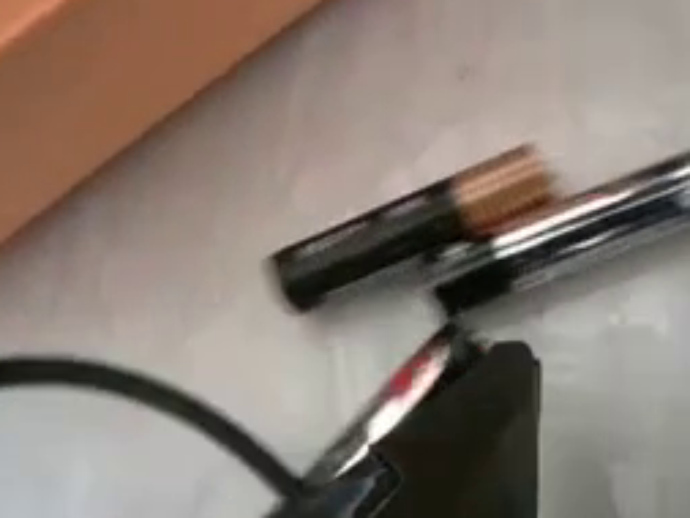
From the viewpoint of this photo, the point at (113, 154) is 163mm away.
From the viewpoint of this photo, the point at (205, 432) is 140mm away.
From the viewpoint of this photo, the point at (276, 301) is 145mm away.
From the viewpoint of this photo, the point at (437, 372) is 123mm away.
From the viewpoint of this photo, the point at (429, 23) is 157mm away.
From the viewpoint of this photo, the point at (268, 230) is 151mm away.
